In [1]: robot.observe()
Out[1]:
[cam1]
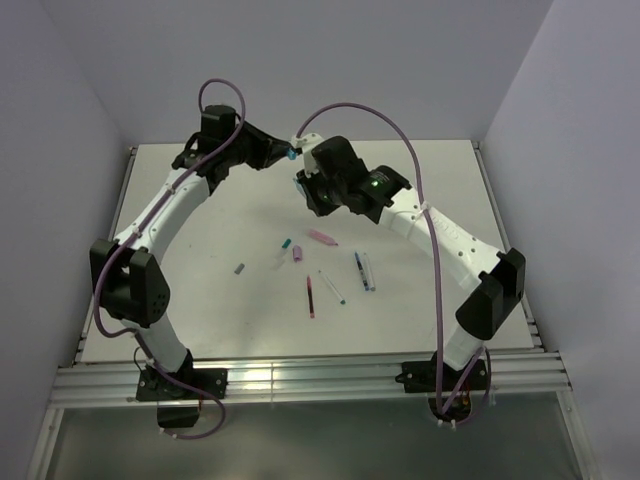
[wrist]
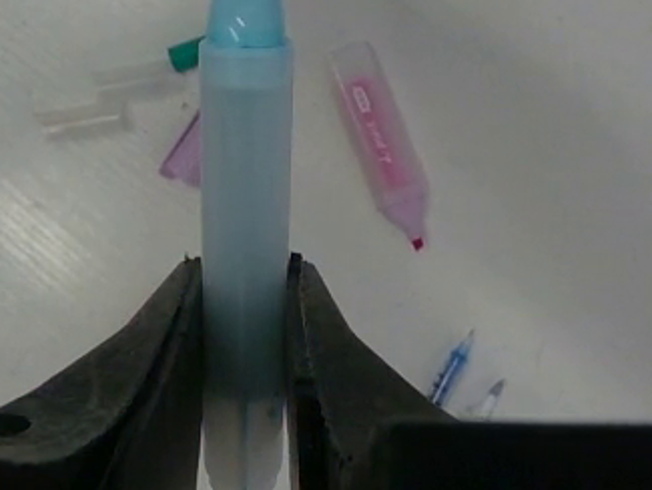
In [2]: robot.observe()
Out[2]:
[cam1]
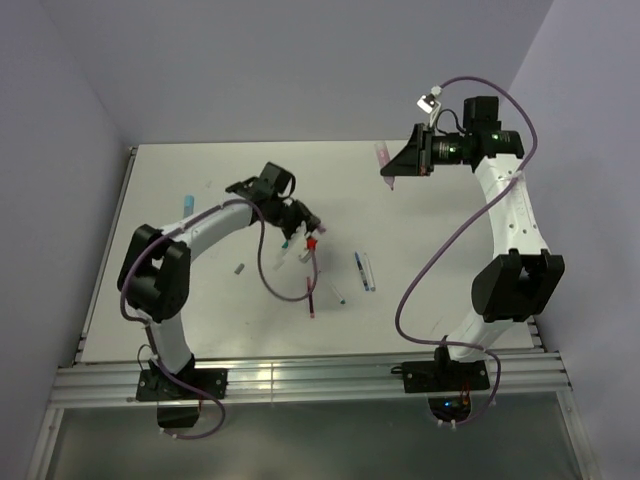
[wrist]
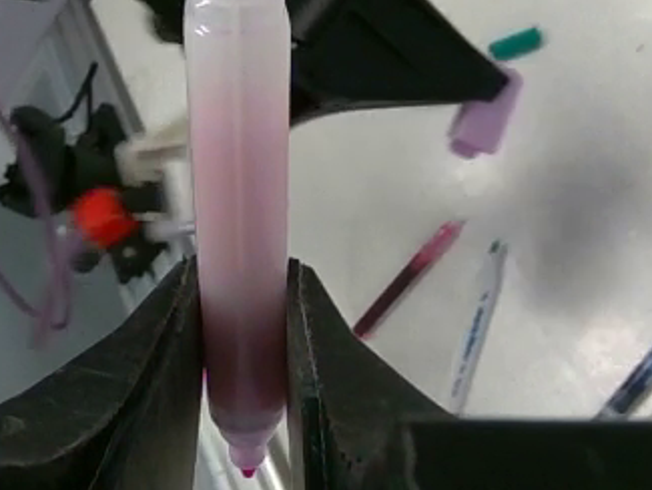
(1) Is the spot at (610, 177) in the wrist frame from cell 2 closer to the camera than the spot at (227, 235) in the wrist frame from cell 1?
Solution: no
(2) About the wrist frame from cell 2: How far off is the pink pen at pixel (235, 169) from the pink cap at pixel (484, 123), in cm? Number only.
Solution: 26.7
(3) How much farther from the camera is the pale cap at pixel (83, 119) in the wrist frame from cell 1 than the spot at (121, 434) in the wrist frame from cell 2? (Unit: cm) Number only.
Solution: 30.4
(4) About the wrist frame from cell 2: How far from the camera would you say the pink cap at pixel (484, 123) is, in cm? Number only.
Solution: 36.3
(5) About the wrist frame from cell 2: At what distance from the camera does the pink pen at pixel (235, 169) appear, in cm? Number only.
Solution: 11.4
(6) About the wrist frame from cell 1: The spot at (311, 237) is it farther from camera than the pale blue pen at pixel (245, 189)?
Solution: yes
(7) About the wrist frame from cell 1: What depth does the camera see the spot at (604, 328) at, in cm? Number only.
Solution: 40.1
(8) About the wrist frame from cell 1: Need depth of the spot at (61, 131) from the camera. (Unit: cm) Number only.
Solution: 37.6
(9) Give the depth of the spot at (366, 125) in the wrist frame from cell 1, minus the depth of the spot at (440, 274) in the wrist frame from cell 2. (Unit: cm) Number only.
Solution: -12.2
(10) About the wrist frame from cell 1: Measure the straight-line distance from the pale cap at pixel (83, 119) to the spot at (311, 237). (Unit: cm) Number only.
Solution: 12.6
